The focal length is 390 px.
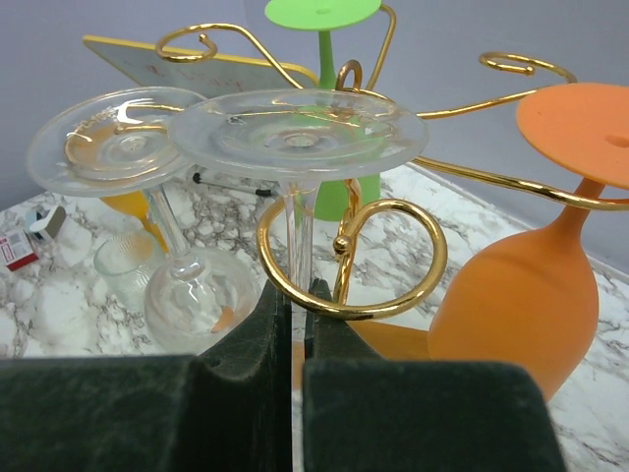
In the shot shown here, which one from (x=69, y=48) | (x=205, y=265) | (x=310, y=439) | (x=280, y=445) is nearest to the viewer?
(x=310, y=439)

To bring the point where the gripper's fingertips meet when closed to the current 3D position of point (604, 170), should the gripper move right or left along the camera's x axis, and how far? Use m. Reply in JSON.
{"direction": "right", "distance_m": 0.103}

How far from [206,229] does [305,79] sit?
0.918ft

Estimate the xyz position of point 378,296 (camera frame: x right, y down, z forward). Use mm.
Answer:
(80, 75, 501)

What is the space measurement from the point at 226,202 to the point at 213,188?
0.049m

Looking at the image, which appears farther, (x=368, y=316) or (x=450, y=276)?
(x=450, y=276)

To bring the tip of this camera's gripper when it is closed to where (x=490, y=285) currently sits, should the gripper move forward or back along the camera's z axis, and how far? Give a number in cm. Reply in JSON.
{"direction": "forward", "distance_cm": 4.8}

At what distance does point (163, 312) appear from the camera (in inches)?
8.06

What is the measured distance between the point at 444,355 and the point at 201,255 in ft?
0.515

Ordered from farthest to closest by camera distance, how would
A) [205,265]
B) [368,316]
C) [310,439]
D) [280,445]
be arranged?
[205,265] → [368,316] → [280,445] → [310,439]

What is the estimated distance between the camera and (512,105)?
0.511m

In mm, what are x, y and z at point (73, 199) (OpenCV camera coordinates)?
(-426, -69, 665)

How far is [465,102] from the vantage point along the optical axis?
0.561m

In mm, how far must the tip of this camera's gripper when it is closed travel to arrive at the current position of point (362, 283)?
376

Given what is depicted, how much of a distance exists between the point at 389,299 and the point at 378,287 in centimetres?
2.2

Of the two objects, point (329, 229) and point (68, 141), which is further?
point (329, 229)

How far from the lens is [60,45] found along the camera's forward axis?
2.068 ft

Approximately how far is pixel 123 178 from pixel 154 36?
2.428 ft

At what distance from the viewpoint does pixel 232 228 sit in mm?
598

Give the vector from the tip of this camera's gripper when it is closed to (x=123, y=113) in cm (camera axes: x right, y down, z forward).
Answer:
(-7.2, -7.0, 0.4)

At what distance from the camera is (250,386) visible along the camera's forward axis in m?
0.046

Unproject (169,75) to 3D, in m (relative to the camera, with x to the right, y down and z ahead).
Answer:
(-0.214, -0.236, 0.552)

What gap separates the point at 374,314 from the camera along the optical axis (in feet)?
0.327

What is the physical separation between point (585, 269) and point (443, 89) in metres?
0.466

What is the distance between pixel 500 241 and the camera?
8.12 inches

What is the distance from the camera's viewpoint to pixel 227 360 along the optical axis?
0.240 ft

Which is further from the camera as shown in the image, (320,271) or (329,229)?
(329,229)
